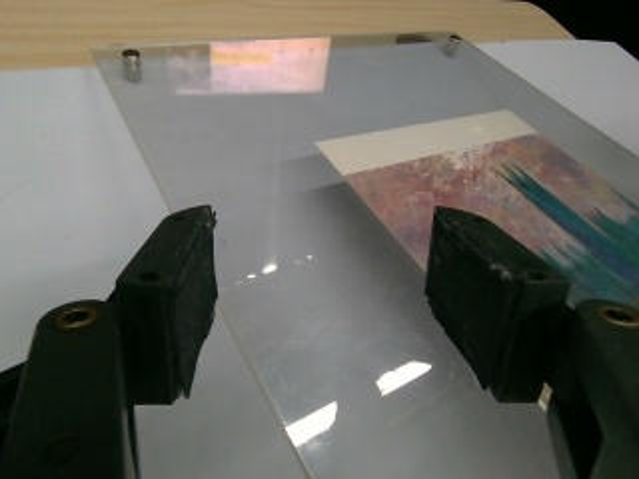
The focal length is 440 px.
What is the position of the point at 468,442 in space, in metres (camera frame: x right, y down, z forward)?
(0.054, 0.073, 0.159)

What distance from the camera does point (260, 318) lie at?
15.8 cm

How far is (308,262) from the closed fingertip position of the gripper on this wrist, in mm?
68

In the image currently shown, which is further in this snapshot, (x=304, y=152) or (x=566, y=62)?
(x=566, y=62)

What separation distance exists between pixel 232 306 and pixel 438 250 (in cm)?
8.3

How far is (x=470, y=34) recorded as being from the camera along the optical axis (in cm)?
39.4

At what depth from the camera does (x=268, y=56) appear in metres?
0.245

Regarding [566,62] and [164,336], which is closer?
[164,336]

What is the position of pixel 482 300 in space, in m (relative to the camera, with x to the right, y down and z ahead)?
(0.031, 0.012, 0.086)

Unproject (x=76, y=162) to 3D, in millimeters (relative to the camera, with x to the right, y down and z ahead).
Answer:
(-97, -31, 167)

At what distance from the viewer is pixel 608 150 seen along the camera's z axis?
0.245m

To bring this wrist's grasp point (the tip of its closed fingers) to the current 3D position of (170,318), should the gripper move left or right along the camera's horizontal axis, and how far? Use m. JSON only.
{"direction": "left", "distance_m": 0.029}

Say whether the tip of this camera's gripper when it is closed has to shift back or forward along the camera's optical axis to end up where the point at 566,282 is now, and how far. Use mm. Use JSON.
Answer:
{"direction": "back", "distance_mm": 36}

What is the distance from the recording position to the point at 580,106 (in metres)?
0.338

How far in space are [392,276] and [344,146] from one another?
59 millimetres

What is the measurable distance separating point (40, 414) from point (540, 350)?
80mm

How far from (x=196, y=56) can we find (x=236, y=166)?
2.96 inches

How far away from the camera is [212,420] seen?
13.4 cm

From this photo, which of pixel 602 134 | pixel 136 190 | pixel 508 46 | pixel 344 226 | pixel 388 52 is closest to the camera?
pixel 136 190

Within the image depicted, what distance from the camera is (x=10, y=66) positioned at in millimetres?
203

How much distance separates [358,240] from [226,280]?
6.3 cm

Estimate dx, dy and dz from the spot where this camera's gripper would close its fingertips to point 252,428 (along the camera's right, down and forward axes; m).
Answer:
(-0.025, 0.058, 0.025)

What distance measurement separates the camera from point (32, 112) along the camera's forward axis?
172 millimetres

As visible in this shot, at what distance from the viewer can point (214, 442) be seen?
131 mm

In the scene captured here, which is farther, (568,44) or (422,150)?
(568,44)

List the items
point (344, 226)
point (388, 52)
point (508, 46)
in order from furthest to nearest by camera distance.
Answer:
1. point (508, 46)
2. point (388, 52)
3. point (344, 226)

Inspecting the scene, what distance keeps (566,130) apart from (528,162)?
0.198ft
